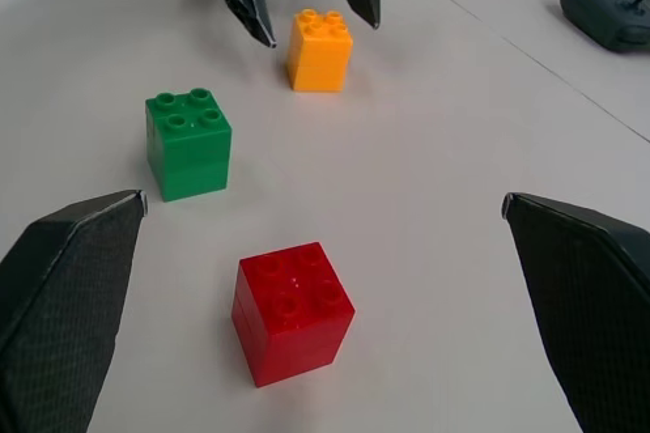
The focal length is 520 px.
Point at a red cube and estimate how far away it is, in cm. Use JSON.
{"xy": [293, 311], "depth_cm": 16.6}
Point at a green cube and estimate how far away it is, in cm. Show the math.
Position in the image: (188, 131)
Endpoints: (183, 94), (195, 194)
Span in pixels = √((195 − 183)² + (194 − 94)²) = 101 px
Actual span ≈ 4.7 cm
Distance from the camera = focal length × actual span / span in pixels = 520 × 4.7 / 101 = 24.2 cm
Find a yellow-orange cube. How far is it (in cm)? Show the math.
Position in the image: (322, 43)
Endpoints: (314, 90), (325, 13)
Span in pixels = √((325 − 314)² + (90 − 13)²) = 78 px
Actual span ≈ 4.7 cm
Distance from the camera = focal length × actual span / span in pixels = 520 × 4.7 / 78 = 31.3 cm
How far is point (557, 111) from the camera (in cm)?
35.6
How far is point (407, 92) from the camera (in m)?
0.340
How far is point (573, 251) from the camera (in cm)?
7.7
